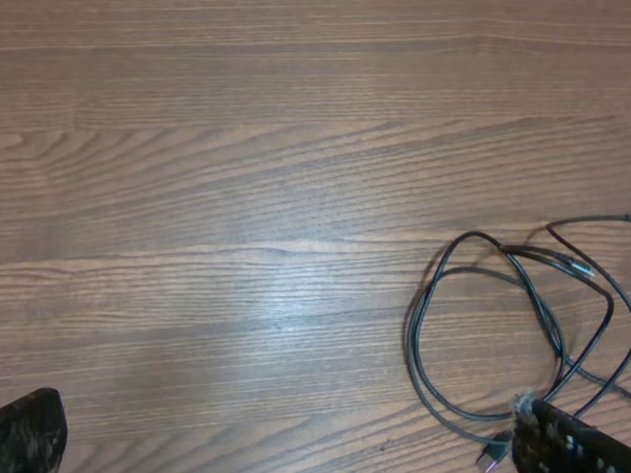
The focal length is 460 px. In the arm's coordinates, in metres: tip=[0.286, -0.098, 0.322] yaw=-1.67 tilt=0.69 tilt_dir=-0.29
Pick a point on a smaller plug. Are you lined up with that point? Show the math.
Smaller plug: at (495, 452)
Where the gripper would land, going straight down: (238, 370)
Offset right in the image ~ 0.244 m
Offset up in the image ~ -0.074 m
Image right, in the arm's axes = (cos(yaw), sin(yaw)) = (cos(-1.67), sin(-1.67)) = (-0.099, -0.995)
Image up, in the arm's axes = (-sin(yaw), cos(yaw)) = (0.995, -0.099)
Move = offset right * image right + offset up * image up = 0.244 * (-0.099, -0.995) + (-0.074) * (0.995, -0.099) = (-0.098, -0.235) m
Goal = tip + move = (0.286, -0.098) + (-0.098, -0.235) = (0.188, -0.333) m
Distance to move = sqrt((-0.098)**2 + (-0.235)**2) = 0.255 m
Lined up (within 0.02 m)? 0.255 >= 0.02, so no
